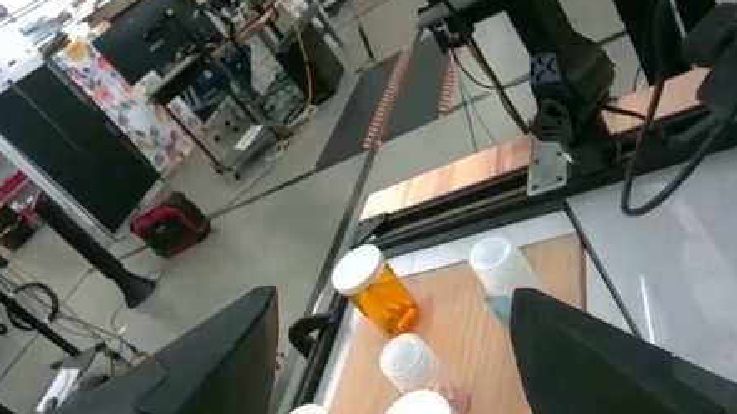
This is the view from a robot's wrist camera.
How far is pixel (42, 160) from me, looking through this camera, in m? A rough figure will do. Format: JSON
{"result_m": 4.03}
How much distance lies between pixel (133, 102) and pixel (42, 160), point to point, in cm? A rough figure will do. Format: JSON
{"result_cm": 89}
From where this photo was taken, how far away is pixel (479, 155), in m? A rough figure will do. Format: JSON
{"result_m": 0.87}
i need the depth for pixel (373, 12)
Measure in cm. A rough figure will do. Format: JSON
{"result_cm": 507}
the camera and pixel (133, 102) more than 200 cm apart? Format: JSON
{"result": true}
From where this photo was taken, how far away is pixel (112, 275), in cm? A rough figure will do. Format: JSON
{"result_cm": 354}
